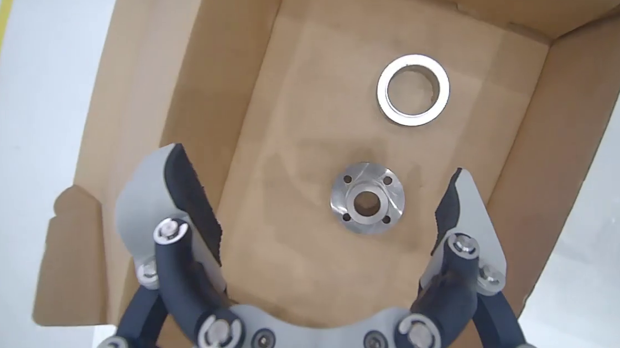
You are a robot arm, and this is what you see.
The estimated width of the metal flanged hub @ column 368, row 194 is 5.5 centimetres.
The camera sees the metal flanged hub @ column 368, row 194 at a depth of 20.6 centimetres.
